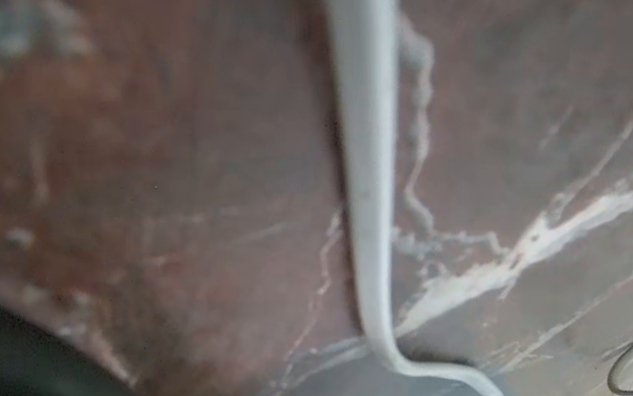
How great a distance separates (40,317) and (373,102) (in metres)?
0.038

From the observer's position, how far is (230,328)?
2.54 inches

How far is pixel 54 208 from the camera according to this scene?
1.49 inches

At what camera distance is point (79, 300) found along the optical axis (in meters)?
0.045

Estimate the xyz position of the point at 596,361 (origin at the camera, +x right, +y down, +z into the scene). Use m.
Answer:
(0.124, 0.073, 0.259)

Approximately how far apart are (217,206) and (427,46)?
0.024 meters

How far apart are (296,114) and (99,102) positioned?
0.062 feet

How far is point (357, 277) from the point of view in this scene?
0.075 meters

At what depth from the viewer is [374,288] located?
7.9 centimetres

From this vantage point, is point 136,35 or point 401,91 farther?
point 401,91

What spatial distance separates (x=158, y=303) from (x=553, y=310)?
0.415ft

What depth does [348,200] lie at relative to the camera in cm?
6.2

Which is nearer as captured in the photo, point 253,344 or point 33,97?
point 33,97

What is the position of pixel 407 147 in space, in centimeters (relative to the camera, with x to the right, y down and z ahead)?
(0.9, -0.5, 6.2)

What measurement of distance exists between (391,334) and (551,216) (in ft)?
0.110

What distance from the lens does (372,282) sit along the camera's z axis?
0.254 feet

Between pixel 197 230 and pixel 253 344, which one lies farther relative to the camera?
pixel 253 344

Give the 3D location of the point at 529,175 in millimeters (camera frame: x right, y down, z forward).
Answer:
(30, -2, 85)

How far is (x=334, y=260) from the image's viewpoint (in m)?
0.069

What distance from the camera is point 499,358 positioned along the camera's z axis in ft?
0.510
